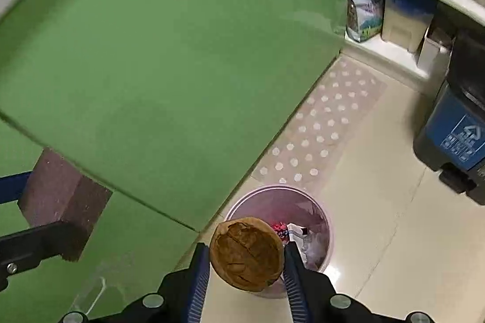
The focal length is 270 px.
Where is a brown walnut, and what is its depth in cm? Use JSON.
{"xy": [246, 255], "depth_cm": 12.1}
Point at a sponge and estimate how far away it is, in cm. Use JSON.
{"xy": [66, 192], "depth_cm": 11.9}
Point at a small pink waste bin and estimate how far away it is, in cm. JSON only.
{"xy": [279, 199], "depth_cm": 55.2}
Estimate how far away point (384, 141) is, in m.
0.79
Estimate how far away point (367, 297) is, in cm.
64.8
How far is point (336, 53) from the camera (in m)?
0.86
